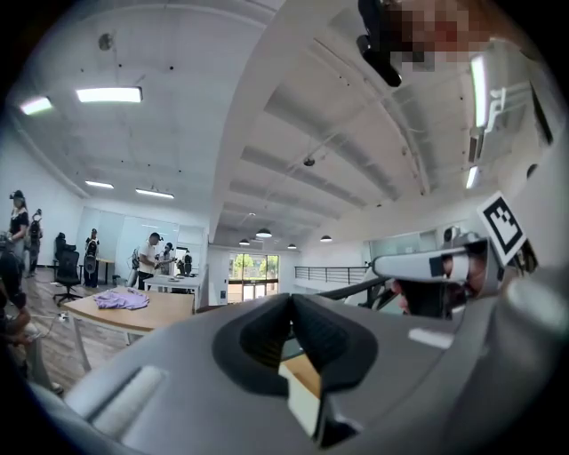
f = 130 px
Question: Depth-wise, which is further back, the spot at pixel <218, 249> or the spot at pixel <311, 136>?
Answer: the spot at pixel <218, 249>

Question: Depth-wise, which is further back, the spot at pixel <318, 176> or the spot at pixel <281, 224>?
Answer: the spot at pixel <281, 224>

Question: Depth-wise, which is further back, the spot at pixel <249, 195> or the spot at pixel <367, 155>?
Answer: the spot at pixel <249, 195>

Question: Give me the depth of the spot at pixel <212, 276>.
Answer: 19.9 ft

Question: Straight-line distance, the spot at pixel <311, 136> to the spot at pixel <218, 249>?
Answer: 21.8 ft

